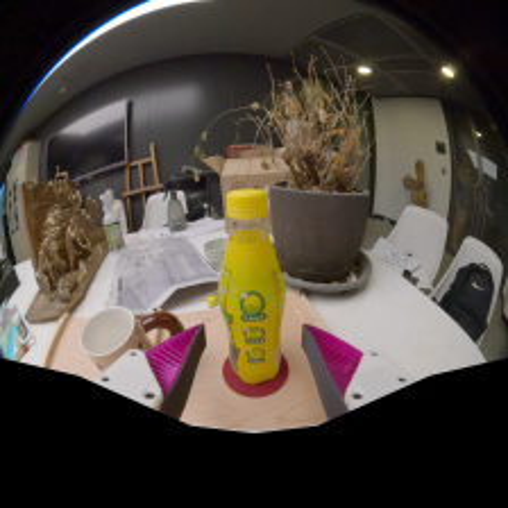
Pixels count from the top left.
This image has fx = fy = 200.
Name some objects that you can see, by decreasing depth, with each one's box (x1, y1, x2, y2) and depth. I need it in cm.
1. wooden easel: [122, 143, 163, 231], 189.5 cm
2. white chair: [141, 190, 188, 229], 155.2 cm
3. cardboard box: [204, 147, 290, 231], 63.4 cm
4. gray plant pot: [270, 184, 370, 283], 34.6 cm
5. red round coaster: [222, 356, 288, 397], 22.8 cm
6. white mug: [82, 306, 184, 370], 19.4 cm
7. wooden tray: [45, 293, 327, 431], 19.2 cm
8. yellow bottle: [218, 188, 286, 383], 15.5 cm

